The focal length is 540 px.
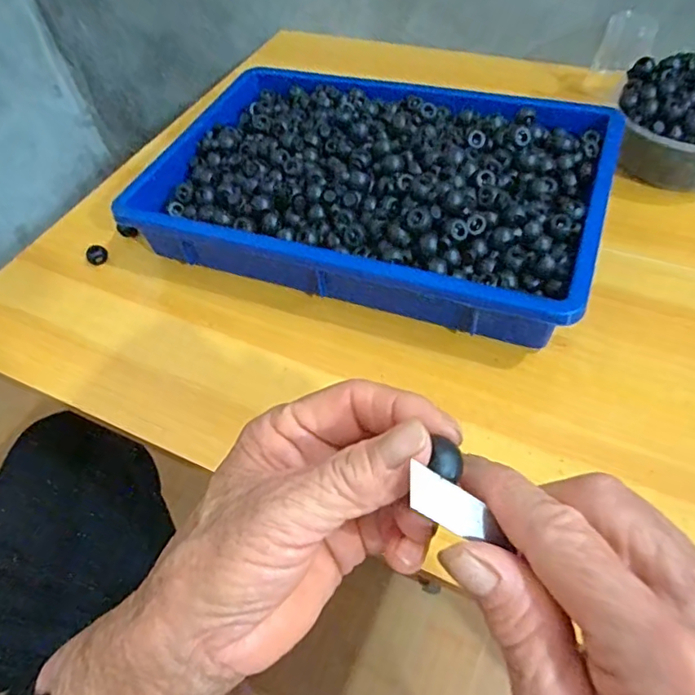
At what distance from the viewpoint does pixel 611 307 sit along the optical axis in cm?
41.8

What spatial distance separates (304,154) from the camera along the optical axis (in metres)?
0.447

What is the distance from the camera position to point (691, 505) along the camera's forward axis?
0.318m

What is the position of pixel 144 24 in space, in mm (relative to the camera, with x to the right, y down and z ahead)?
(-327, -521, 874)

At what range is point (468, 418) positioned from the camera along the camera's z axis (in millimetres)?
368

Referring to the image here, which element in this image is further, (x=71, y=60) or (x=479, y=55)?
(x=71, y=60)

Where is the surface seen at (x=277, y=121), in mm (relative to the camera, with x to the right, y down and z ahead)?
(-61, -196, 471)

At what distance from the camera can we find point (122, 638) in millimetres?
185

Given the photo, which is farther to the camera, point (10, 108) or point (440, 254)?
point (10, 108)

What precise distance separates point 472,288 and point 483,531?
0.217m

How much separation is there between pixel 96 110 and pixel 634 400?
1117 mm

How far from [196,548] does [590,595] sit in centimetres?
12.1

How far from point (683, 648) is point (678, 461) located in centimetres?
23.9

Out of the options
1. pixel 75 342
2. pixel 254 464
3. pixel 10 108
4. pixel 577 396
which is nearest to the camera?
pixel 254 464

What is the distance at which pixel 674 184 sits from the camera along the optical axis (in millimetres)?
477

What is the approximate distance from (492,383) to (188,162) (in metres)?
0.339

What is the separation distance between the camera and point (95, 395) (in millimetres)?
414

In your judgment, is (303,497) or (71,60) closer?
(303,497)

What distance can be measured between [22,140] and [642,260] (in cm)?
108.0

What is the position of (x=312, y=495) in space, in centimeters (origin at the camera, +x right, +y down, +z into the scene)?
(-1.1, 4.8, 17.5)

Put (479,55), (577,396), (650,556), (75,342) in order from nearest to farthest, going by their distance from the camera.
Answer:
(650,556) → (577,396) → (75,342) → (479,55)

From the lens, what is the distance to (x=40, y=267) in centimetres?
49.6

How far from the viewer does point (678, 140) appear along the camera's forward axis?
0.439 m
